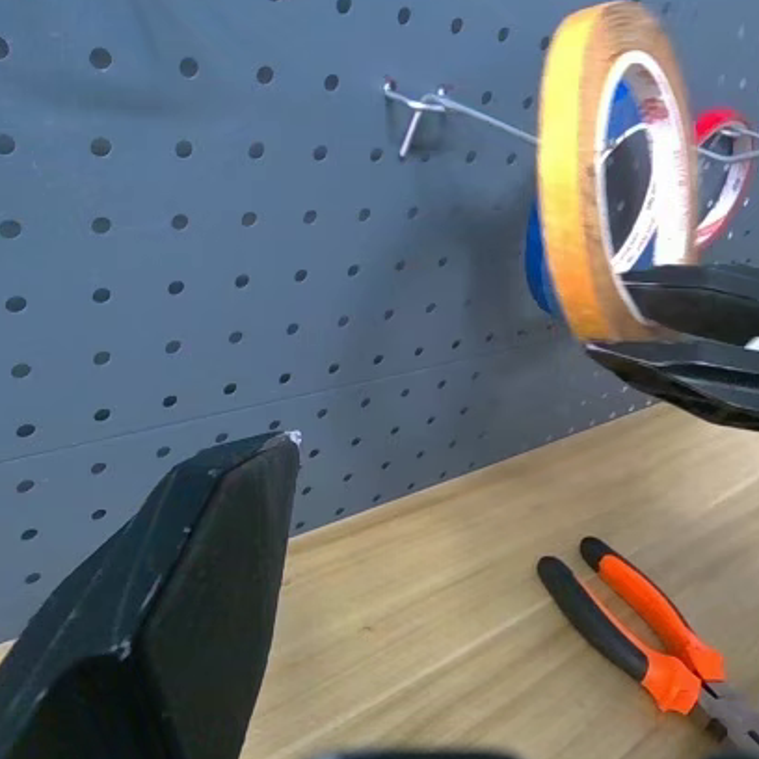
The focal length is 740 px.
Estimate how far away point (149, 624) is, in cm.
6.2
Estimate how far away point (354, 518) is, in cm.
38.3
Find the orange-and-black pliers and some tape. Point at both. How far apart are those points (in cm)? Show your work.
Orange-and-black pliers: at (685, 676), depth: about 34.3 cm
Tape: at (607, 45), depth: about 19.6 cm
Offset across the image: about 23.5 cm
Depth offset = 34.3 - 19.6 = 14.7 cm
Distance = sqrt(offset across the image^2 + depth offset^2) = sqrt(23.5^2 + 14.7^2) = 27.7 cm
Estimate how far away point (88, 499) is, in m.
0.272
